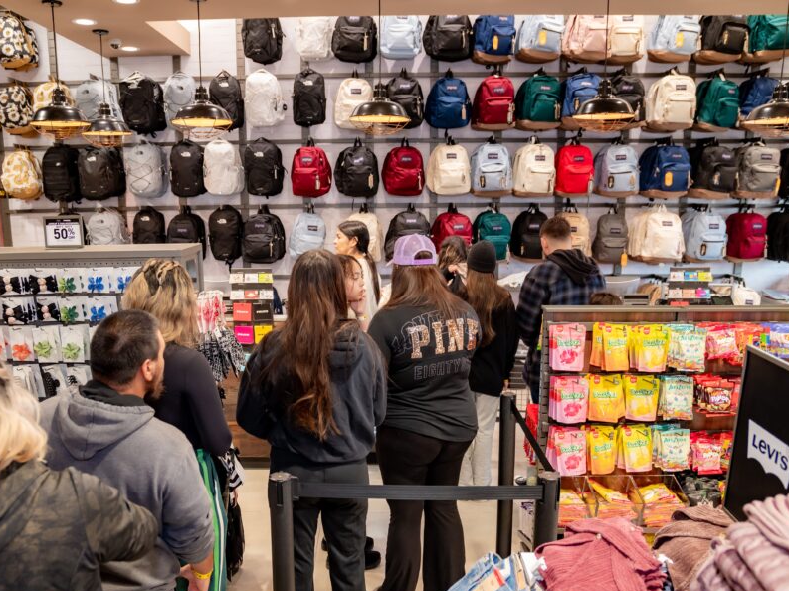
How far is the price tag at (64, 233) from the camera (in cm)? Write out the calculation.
Opposite edges: (43, 232), (85, 232)
Actual size ≈ 23.9 cm
Apparent size = 85 - 43 = 42 px
Focal length ≈ 680 px
Distance from the camera = focal length × actual size / apparent size = 680 × 23.9 / 42 = 387.0 cm
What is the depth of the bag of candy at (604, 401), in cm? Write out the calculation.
Opposite edges: (606, 374), (606, 423)
Actual size ≈ 22.4 cm
Apparent size = 423 - 374 = 49 px
Distance from the camera = focal length × actual size / apparent size = 680 × 22.4 / 49 = 310.9 cm
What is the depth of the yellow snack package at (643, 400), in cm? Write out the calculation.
Opposite edges: (641, 374), (641, 422)
Actual size ≈ 21.8 cm
Apparent size = 422 - 374 = 48 px
Distance from the camera = focal length × actual size / apparent size = 680 × 21.8 / 48 = 308.8 cm
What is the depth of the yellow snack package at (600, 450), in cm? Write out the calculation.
Opposite edges: (601, 425), (603, 475)
Actual size ≈ 23.5 cm
Apparent size = √((603 - 601)² + (475 - 425)²) = 50 px
Distance from the camera = focal length × actual size / apparent size = 680 × 23.5 / 50 = 319.6 cm
